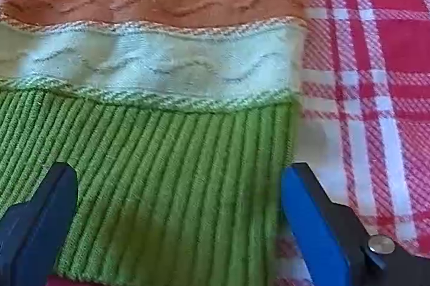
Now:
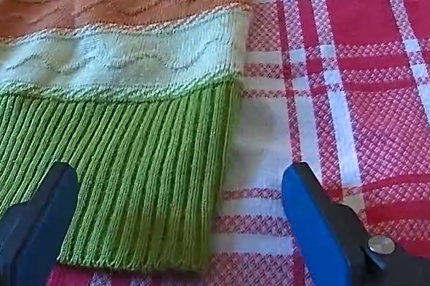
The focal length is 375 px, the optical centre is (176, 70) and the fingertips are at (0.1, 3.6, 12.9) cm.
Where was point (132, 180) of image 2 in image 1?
[187, 199]
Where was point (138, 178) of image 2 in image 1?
[193, 197]
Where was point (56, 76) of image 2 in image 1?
[93, 74]
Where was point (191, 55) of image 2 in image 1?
[244, 67]
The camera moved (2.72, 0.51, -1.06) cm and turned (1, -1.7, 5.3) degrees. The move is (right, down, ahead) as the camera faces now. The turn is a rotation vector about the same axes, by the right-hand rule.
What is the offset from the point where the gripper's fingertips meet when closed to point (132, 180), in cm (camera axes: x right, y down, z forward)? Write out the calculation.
Match in image 1: (187, 199)
Lens distortion: small
With the camera's turn undone = (187, 199) rotated by (-1, 1.7, -5.3) degrees = (211, 204)
Parallax in x = 211 − 132 = 79 px
Pixels from centre = 211 − 176 = 35 px
Depth = (focal length × move right − pixels from centre × move ahead) / parallax = (375 × 2.72 − 35 × (-1.06)) / 79 = (1020 − (-37.1)) / 79 = 1057.1 / 79 = 13.4 cm
Right of the camera ≈ -1.6 cm
Down from the camera ≈ 4.1 cm
From the fingertips = (right, down, depth) − fingertips = (-1.6, 4.1, 13.4) − (0.1, 3.6, 12.9) = (-1.7, 0.5, 0.5) cm
Between the fingers? yes
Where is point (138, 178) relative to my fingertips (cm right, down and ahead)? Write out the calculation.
Match in image 1: (193, 197)
Lens distortion: small
With the camera's turn undone = (193, 197) rotated by (-1, 1.7, -5.3) degrees = (216, 202)
Parallax in x = 216 − 138 = 78 px
Pixels from centre = 216 − 176 = 40 px
Depth = (focal length × move right − pixels from centre × move ahead) / parallax = (375 × 2.72 − 40 × (-1.06)) / 78 = (1020 − (-42.4)) / 78 = 1062.4 / 78 = 13.6 cm
Right of the camera ≈ -1.4 cm
Down from the camera ≈ 4.1 cm
From the fingertips = (right, down, depth) − fingertips = (-1.4, 4.1, 13.6) − (0.1, 3.6, 12.9) = (-1.5, 0.5, 0.7) cm
Between the fingers? maybe
